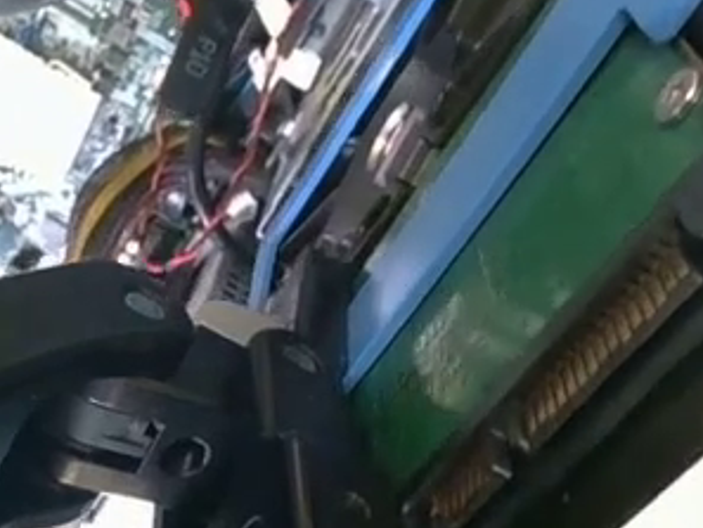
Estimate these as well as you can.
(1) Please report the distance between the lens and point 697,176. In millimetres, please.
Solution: 91
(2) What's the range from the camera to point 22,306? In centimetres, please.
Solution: 9.7
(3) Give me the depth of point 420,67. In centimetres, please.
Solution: 17.1
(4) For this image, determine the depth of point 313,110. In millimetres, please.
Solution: 286
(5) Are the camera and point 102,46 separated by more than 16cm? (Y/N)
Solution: Y
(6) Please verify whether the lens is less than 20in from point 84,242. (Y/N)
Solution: Y
